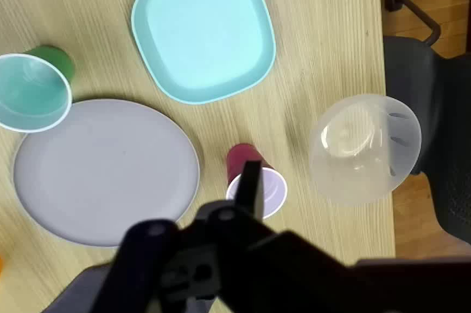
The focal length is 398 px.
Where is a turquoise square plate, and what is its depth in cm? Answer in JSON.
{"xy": [205, 35], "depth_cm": 58.9}
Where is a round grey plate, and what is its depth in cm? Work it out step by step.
Location: (107, 177)
Edge pixels: (23, 206), (186, 135)
Apparent size = sqrt((186 - 23)^2 + (206 - 135)^2) = 178 px
Physical size ≈ 27.0 cm
Depth = focal length * physical size / apparent size = 398 * 27.0 / 178 = 60.4 cm
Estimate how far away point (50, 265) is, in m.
0.678
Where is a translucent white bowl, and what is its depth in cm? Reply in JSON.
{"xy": [349, 177], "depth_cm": 75.7}
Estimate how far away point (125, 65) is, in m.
0.576
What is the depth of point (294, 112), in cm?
68.0
